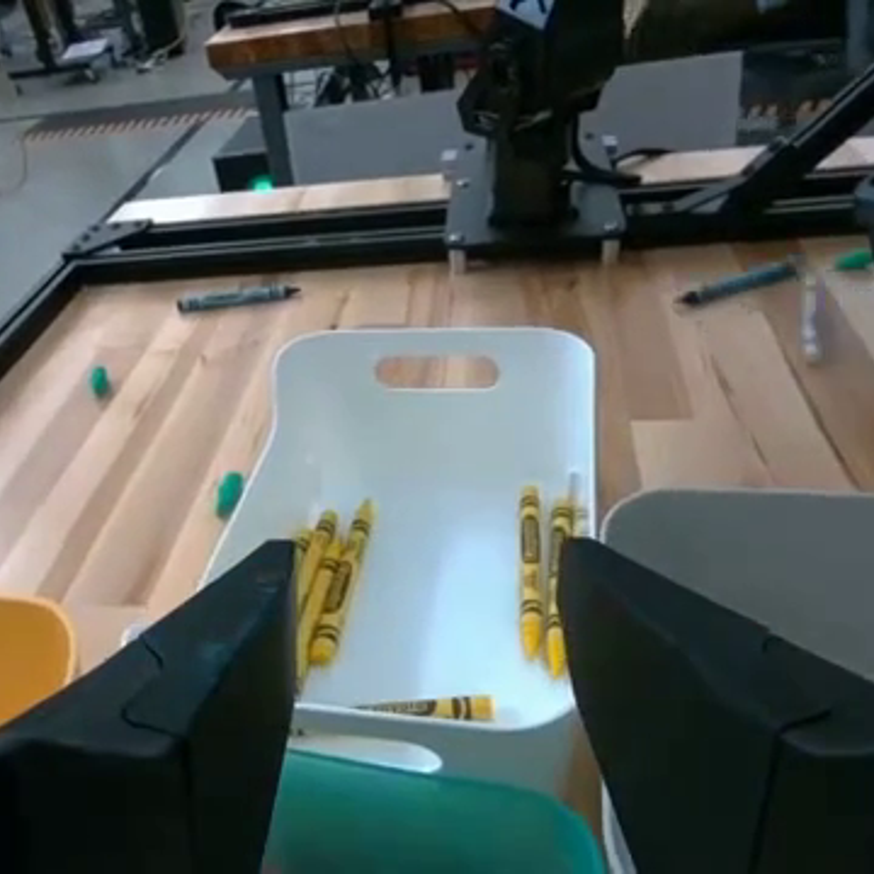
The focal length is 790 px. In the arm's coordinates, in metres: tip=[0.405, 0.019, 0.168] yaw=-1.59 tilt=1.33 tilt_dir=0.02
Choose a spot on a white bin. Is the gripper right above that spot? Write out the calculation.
White bin: at (418, 547)
Going straight down, the gripper lands: below the image
Gap right in the image ≈ -0.010 m
Gap up in the image ≈ 0.193 m
Image right, in the arm's axes = (cos(yaw), sin(yaw)) = (cos(-1.59), sin(-1.59)) = (-0.019, -1.000)
Image up, in the arm's axes = (-sin(yaw), cos(yaw)) = (1.000, -0.019)
Move = gap right * image right + gap up * image up = -0.010 * (-0.019, -1.000) + 0.193 * (1.000, -0.019) = (0.193, 0.006) m
Target = tip + move = (0.405, 0.019) + (0.193, 0.006) = (0.598, 0.025) m
Length of the move = sqrt(0.193^2 + 0.006^2) = 0.193 m
Lined up (within 0.02 m)? 0.193 >= 0.02, so no
